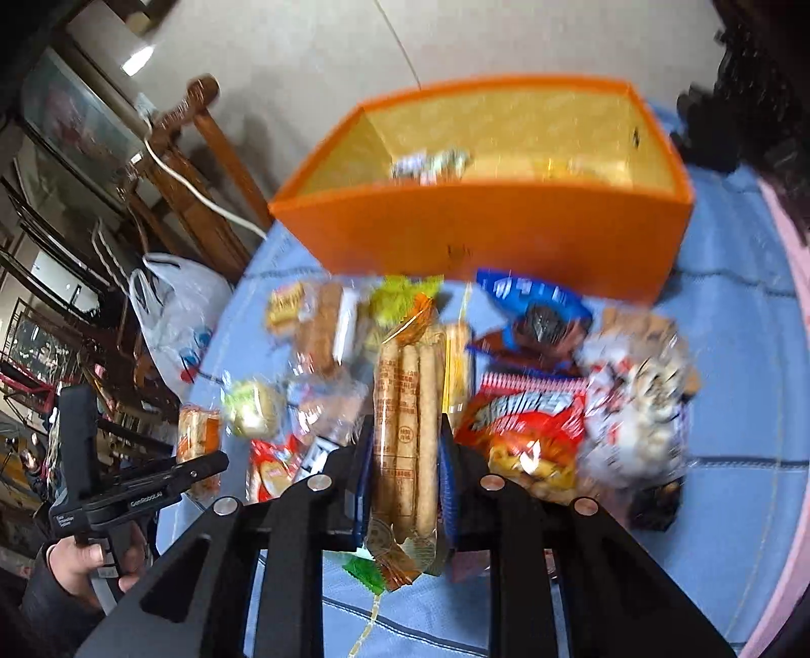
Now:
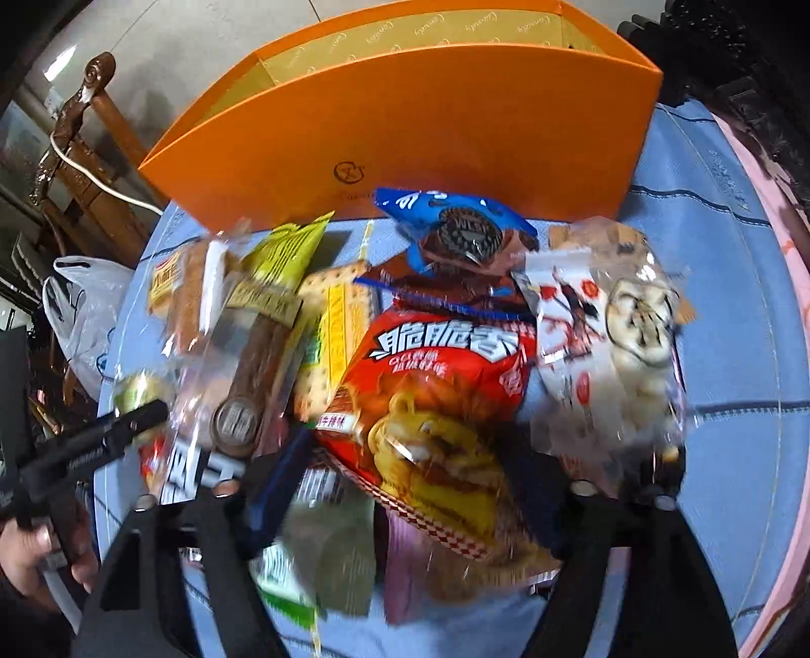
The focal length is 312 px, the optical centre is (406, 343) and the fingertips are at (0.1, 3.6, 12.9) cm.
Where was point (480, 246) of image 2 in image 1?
[551, 335]
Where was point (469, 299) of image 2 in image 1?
[541, 367]
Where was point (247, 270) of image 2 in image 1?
[371, 316]
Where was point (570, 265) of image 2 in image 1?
[612, 348]
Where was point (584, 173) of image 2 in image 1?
[632, 268]
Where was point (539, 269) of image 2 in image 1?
[591, 350]
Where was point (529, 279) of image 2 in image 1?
[583, 359]
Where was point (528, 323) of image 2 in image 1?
[581, 385]
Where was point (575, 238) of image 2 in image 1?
[620, 322]
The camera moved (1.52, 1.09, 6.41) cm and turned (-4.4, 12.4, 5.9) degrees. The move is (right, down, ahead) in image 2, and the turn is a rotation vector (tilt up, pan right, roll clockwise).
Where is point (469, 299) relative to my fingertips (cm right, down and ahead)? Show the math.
Match in image 1: (541, 367)
Lens distortion: small
Without the rotation = (541, 367) rotated by (4.4, -12.4, -5.9) degrees = (467, 332)
Parallax in y = 332 - 299 = 33 px
Pixels from centre = 332 - 343 = -11 px
Depth = (focal length * move down - pixels from centre * move ahead) / parallax = (312 * 1.09 - (-11) * 6.41) / 33 = (340.08 - (-70.51)) / 33 = 410.59 / 33 = 12.4 cm
Right of the camera = (x - centre x) * depth / focal length = (469 - 406) * 12.4 / 312 = 2.5 cm
Down from the camera = (y - centre y) * depth / focal length = (299 - 343) * 12.4 / 312 = -1.7 cm
Offset = (right, down, depth) - fingertips = (2.5, -1.7, 12.4) - (0.1, 3.6, 12.9) = (2.4, -5.3, -0.5) cm
Between the fingers? no
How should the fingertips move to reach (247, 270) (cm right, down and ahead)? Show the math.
Match in image 1: (371, 316)
Lens distortion: too large to triangulate
Estimated depth: about 19.2 cm
Right of the camera: about -11.0 cm
Down from the camera: about -5.1 cm
Offset = (right, down, depth) - fingertips = (-11.0, -5.1, 19.2) - (0.1, 3.6, 12.9) = (-11.1, -8.7, 6.3) cm
Between the fingers? no
